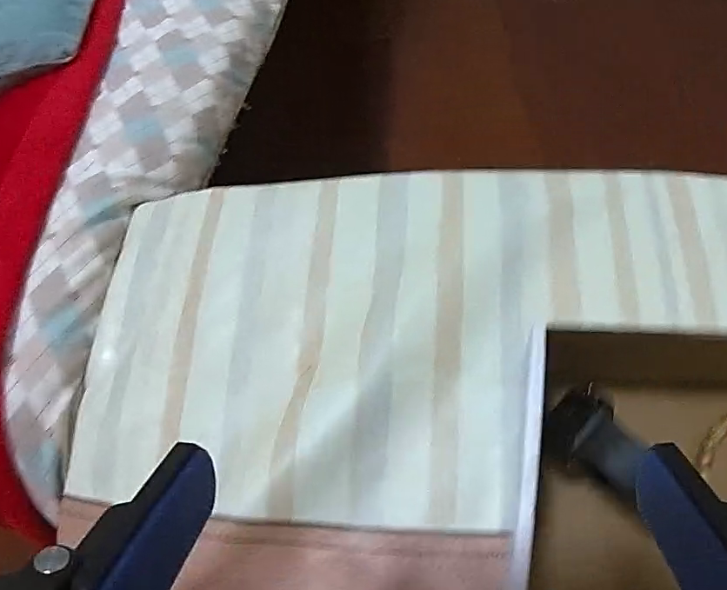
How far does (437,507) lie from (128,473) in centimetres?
18.0

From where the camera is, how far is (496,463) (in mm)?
248

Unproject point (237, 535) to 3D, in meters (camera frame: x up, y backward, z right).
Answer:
(-0.120, -0.245, -0.066)

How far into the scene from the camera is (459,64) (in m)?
1.011

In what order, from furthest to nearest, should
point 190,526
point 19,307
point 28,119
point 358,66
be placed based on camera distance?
point 358,66, point 28,119, point 19,307, point 190,526

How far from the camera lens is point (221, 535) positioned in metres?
0.244

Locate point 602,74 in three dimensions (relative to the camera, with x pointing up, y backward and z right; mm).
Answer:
(451, -937, 473)

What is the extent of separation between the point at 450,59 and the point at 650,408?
0.954 m

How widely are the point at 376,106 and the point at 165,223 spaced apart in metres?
0.725

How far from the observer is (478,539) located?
23.4 centimetres

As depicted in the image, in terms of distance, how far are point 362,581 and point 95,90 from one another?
0.438 metres

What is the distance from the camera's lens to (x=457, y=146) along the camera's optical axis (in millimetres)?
910

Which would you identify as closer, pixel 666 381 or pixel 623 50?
pixel 666 381

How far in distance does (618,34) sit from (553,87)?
26.2 cm

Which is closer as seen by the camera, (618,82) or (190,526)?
(190,526)

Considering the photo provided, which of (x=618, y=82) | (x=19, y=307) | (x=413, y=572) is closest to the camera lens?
(x=413, y=572)

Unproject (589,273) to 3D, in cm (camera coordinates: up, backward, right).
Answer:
(1.2, -28.2, 12.7)

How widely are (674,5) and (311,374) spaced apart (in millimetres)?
1309

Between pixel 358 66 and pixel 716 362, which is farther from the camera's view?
pixel 358 66

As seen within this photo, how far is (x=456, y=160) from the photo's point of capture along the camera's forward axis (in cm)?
89.8

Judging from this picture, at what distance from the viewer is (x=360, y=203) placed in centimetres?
33.4

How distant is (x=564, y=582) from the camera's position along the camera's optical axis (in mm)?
215

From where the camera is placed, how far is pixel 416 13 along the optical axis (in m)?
1.116
